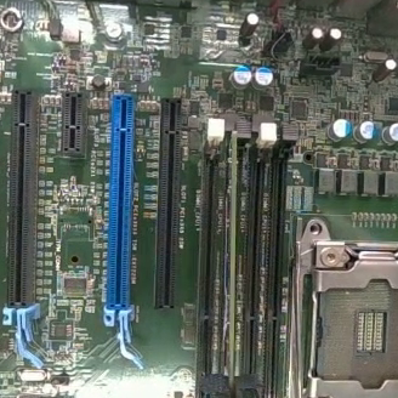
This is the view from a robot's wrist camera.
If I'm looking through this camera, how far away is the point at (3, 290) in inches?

8.1

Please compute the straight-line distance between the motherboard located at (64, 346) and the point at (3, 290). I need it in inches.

1.4

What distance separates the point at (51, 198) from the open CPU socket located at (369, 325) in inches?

6.1

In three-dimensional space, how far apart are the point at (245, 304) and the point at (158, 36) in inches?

4.9

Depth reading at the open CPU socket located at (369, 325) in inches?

8.5

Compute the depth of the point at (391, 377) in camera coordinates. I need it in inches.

8.5

